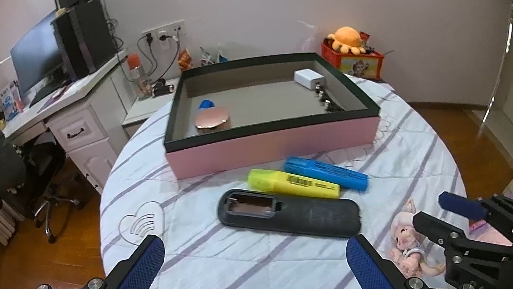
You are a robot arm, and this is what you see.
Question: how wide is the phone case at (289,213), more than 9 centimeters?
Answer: no

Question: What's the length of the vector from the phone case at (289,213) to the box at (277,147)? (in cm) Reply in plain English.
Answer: The segment joining the phone case at (289,213) and the box at (277,147) has a length of 8.8 centimeters.

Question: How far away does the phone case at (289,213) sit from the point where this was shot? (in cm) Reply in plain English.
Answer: The z-distance from the camera to the phone case at (289,213) is 21.4 centimeters.

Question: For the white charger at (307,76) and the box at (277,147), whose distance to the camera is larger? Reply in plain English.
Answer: Of the white charger at (307,76) and the box at (277,147), the more distant from the viewpoint is the white charger.

